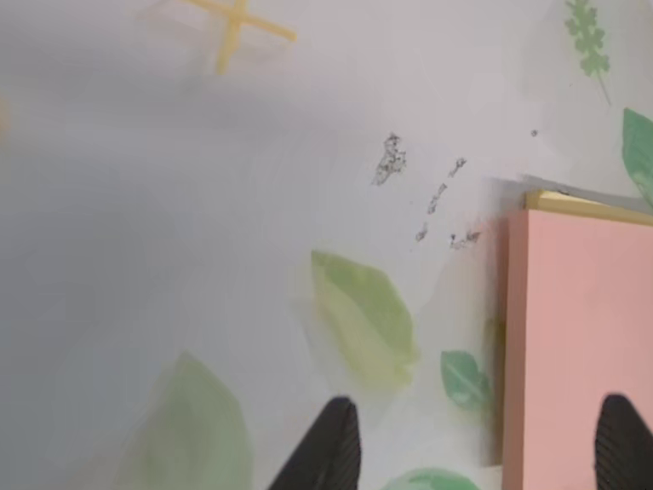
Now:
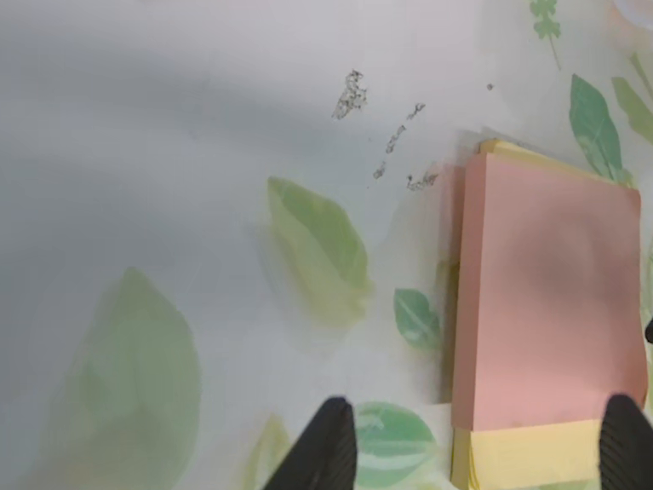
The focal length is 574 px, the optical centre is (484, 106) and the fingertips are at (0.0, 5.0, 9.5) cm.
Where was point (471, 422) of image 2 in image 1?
[521, 482]
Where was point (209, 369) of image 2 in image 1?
[259, 445]
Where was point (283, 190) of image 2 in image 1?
[326, 262]
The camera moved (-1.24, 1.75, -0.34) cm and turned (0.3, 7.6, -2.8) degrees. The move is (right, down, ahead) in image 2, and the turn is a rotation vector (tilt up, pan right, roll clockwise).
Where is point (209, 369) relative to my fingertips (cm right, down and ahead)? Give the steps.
Same point in image 1: (259, 445)
Lens distortion: small, but non-square pixels can throw off triangulation
Estimated depth ≈ 13.7 cm
Right of the camera ≈ -6.6 cm
Down from the camera ≈ 5.9 cm
Offset = (right, down, depth) − fingertips = (-6.6, 5.9, 13.7) − (0.0, 5.0, 9.5) = (-6.6, 0.9, 4.2) cm
Would the fingertips close on that exact spot? no
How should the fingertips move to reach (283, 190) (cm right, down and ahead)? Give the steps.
Same point in image 1: (326, 262)
Lens distortion: small, but non-square pixels can throw off triangulation
Estimated depth ≈ 15.8 cm
Right of the camera = (x − centre x) × depth ÷ focal length = (283 − 484) × 15.8 ÷ 574 = -5.5 cm
Down from the camera = (y − centre y) × depth ÷ focal length = (190 − 106) × 15.8 ÷ 574 = 2.3 cm
Offset = (right, down, depth) − fingertips = (-5.5, 2.3, 15.8) − (0.0, 5.0, 9.5) = (-5.5, -2.7, 6.3) cm
Would the fingertips close on that exact spot? no
